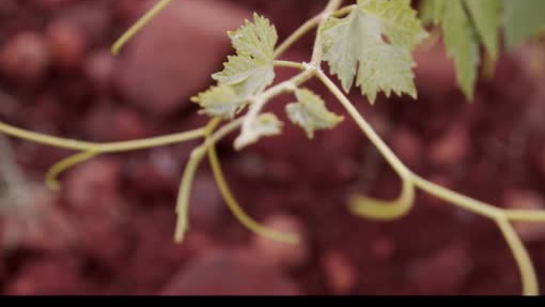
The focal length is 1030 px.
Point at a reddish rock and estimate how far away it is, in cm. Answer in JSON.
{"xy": [230, 276], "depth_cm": 55.9}
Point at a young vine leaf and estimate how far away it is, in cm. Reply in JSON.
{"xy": [376, 29], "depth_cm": 35.6}
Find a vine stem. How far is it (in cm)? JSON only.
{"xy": [467, 201], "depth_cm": 37.1}
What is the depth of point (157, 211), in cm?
65.6
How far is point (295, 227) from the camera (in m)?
0.649
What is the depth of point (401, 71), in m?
0.358
